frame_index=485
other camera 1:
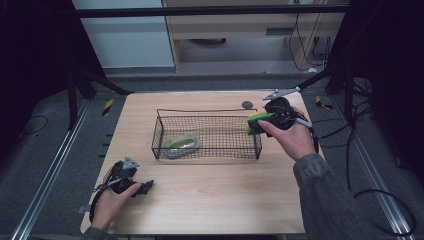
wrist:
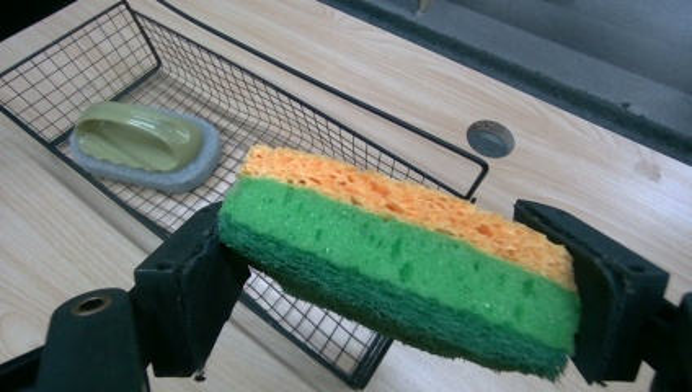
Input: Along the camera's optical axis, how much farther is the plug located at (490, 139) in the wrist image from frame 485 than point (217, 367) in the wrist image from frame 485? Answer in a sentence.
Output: The depth of the plug located at (490, 139) in the wrist image from frame 485 exceeds that of point (217, 367) in the wrist image from frame 485 by 0.129 m.
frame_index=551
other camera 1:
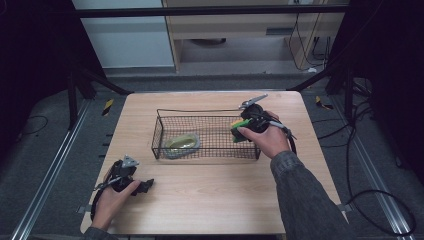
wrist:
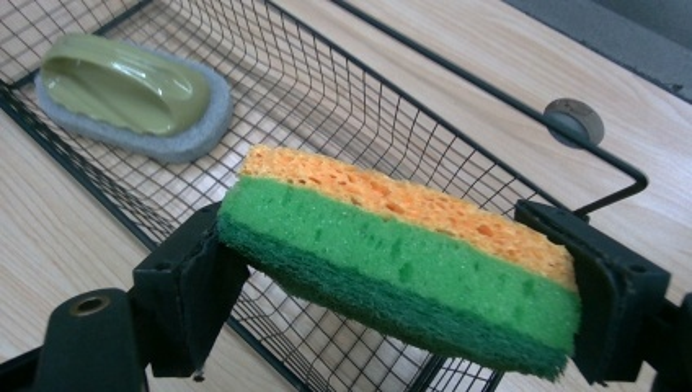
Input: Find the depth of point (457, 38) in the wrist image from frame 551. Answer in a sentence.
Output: The depth of point (457, 38) in the wrist image from frame 551 is 0.318 m.
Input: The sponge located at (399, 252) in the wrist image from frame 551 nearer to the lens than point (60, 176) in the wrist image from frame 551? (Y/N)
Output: Y
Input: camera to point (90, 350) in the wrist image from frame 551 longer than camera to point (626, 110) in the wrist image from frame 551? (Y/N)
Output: N
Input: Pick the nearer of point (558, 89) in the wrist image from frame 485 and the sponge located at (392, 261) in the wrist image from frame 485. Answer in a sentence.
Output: Of point (558, 89) in the wrist image from frame 485 and the sponge located at (392, 261) in the wrist image from frame 485, the camera is closer to the sponge located at (392, 261) in the wrist image from frame 485.
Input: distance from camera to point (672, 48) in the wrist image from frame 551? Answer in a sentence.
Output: From where the picture was taken, point (672, 48) in the wrist image from frame 551 is about 1.164 m away.
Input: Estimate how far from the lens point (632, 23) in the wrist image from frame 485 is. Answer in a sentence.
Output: The camera is separated from point (632, 23) in the wrist image from frame 485 by 1.396 m.
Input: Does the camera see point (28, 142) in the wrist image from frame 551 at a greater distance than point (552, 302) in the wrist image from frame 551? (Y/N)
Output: Y
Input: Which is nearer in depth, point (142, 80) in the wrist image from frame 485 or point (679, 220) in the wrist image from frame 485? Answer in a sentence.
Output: Between point (142, 80) in the wrist image from frame 485 and point (679, 220) in the wrist image from frame 485, the lens is nearest to point (679, 220) in the wrist image from frame 485.
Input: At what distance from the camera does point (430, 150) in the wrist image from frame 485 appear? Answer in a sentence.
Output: The scene depth at point (430, 150) in the wrist image from frame 485 is 0.359 m.
